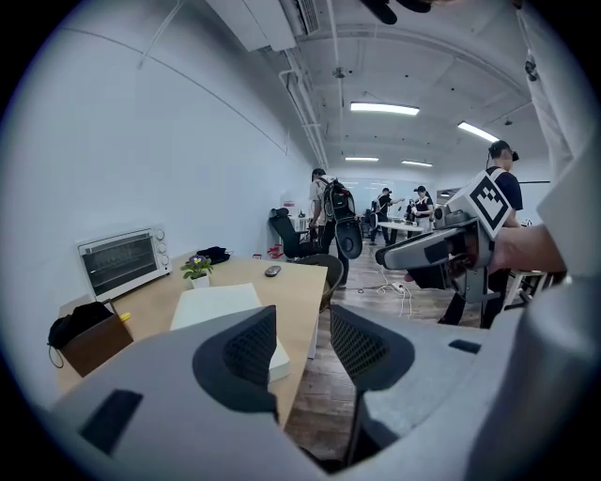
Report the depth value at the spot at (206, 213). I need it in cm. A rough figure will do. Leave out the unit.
103
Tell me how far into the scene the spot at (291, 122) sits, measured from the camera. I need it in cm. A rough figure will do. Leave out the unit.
257
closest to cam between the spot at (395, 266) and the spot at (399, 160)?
spot at (395, 266)
